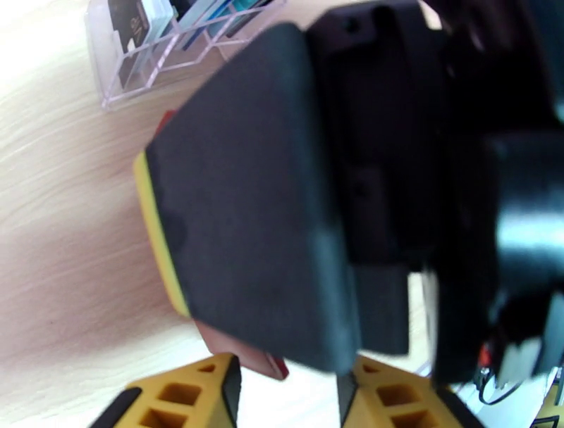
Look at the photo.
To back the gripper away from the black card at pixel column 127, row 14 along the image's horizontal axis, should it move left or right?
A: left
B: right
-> B: right
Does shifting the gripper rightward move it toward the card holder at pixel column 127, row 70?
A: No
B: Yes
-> A: No
